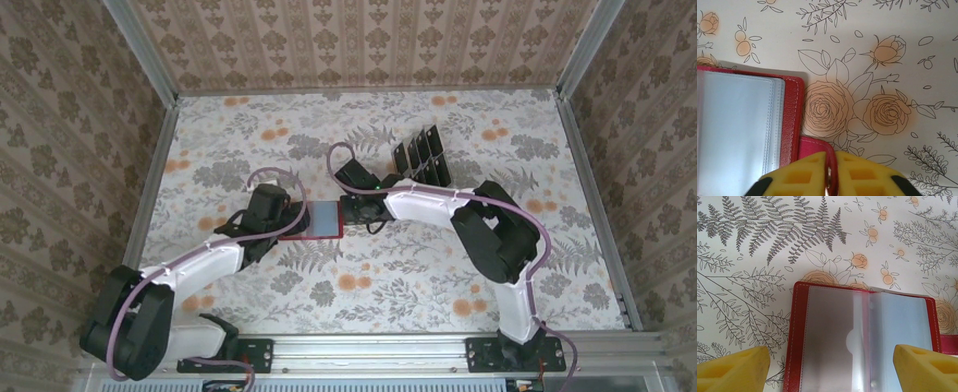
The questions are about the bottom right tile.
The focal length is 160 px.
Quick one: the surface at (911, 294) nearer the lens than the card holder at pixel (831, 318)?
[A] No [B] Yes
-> [A] No
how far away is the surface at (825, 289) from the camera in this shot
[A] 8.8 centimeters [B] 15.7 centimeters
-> [B] 15.7 centimeters
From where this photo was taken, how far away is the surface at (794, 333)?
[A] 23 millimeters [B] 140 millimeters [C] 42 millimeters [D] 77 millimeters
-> [B] 140 millimeters
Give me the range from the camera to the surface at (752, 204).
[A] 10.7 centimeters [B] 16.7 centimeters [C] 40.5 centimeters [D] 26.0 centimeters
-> [B] 16.7 centimeters
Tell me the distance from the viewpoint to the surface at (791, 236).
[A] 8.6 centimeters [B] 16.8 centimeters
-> [B] 16.8 centimeters
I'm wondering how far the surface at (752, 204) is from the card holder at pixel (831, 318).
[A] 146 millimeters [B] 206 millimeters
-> [A] 146 millimeters
